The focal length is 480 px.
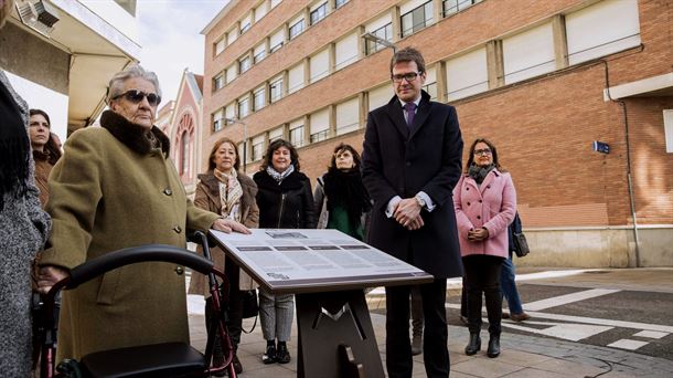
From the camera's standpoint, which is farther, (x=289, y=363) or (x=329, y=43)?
(x=329, y=43)

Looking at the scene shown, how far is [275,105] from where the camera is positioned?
3030cm

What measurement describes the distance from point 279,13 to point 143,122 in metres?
30.3

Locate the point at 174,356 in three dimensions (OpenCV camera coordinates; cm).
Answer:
(-51, 52, 150)

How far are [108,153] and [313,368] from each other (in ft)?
4.08

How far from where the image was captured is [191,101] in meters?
42.6

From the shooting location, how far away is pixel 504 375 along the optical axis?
3.67 meters

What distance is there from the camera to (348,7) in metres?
24.6

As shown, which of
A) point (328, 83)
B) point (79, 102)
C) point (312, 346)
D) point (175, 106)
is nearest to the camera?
point (312, 346)

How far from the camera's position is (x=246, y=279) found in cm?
422

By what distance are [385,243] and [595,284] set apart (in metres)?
8.67

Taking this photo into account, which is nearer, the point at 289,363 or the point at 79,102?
the point at 289,363

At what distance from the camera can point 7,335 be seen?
131 centimetres

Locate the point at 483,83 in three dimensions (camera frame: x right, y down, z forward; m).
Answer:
(5.44, -3.89, 17.72)

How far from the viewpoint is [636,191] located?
44.5 ft

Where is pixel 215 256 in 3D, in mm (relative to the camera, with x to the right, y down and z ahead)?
(-1117, 627, 4438)

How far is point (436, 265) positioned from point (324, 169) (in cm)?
2282

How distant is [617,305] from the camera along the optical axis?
711cm

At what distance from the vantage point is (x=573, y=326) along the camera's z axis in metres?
5.65

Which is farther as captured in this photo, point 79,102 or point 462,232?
point 79,102

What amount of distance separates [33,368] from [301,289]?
0.86 m

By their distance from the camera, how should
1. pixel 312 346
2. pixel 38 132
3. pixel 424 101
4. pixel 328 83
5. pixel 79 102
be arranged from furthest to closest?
pixel 328 83 → pixel 79 102 → pixel 38 132 → pixel 424 101 → pixel 312 346

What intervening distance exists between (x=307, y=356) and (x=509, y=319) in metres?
4.91
